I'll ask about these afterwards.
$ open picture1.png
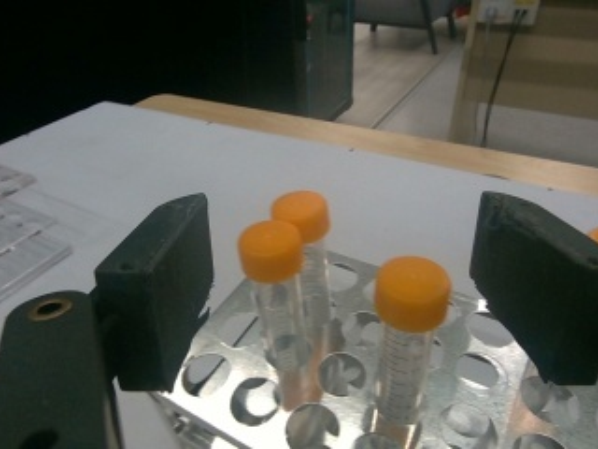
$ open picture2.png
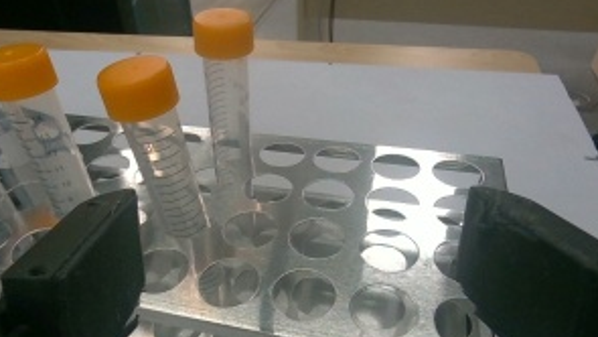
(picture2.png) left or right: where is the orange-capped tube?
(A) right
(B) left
(B)

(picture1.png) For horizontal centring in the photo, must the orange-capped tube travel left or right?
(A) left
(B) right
(A)

